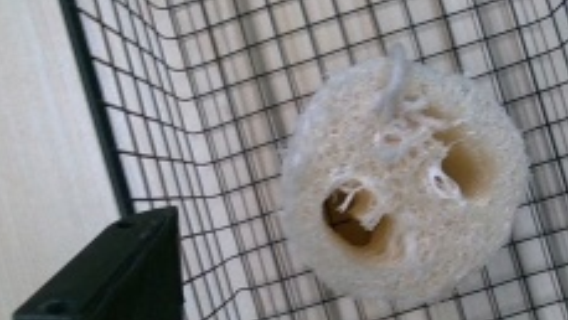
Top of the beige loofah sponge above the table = 89 millimeters
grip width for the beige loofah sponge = 59 millimeters
